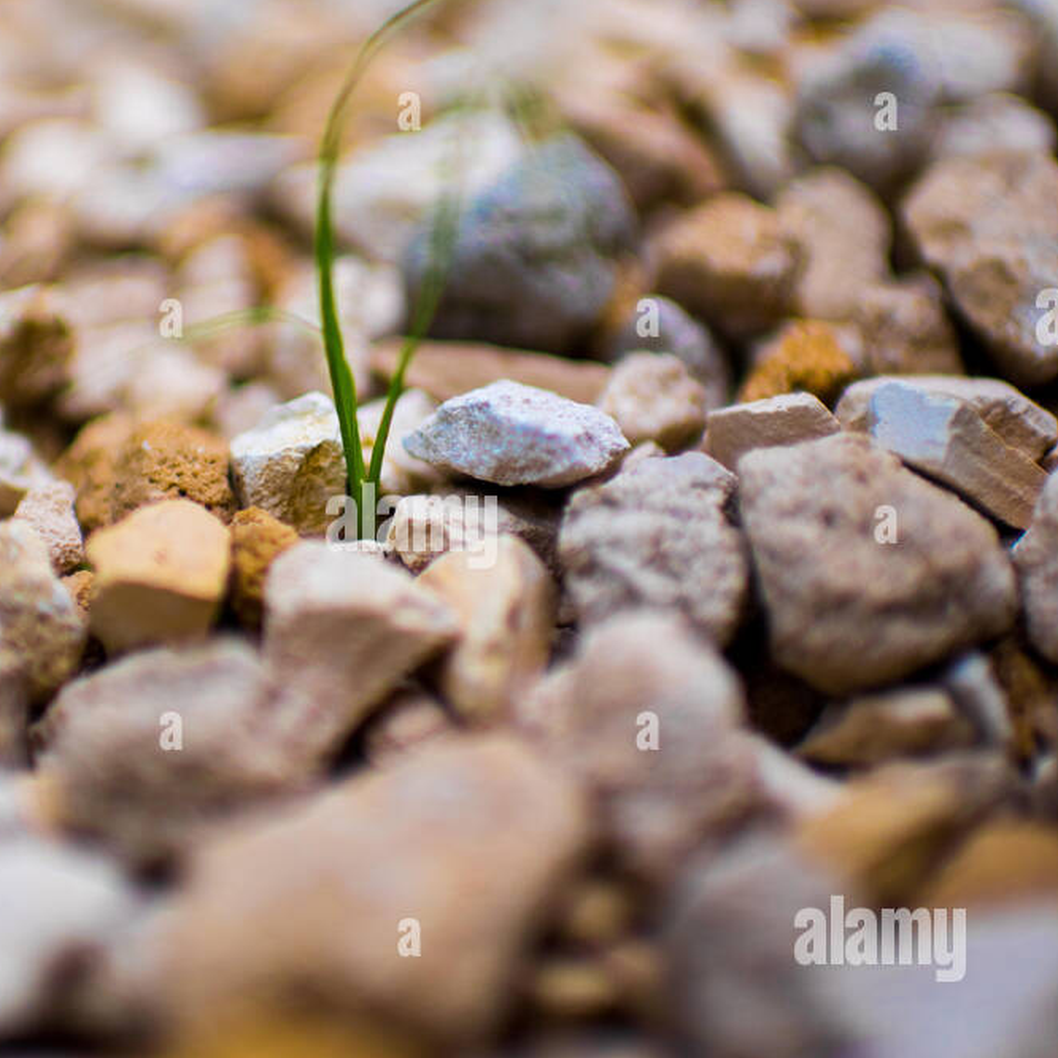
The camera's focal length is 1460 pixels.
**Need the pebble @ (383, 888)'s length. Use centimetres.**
3.8 cm

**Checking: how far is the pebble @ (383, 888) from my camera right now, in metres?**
0.122 m

